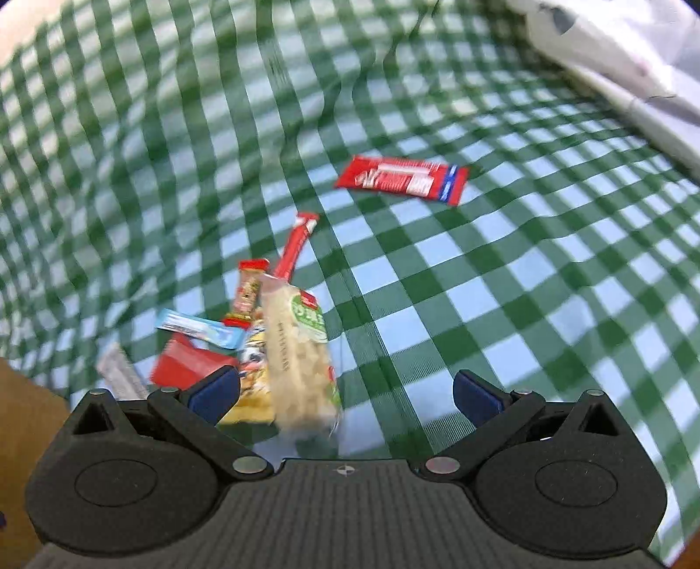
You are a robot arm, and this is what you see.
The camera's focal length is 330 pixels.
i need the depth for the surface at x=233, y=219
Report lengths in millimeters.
361 mm
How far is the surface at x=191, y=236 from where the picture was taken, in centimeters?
34.5 cm
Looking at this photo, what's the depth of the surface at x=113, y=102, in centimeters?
31.3 cm
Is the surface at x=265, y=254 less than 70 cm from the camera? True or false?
true
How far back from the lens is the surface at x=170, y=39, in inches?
11.7 in
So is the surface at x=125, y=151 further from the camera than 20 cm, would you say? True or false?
true
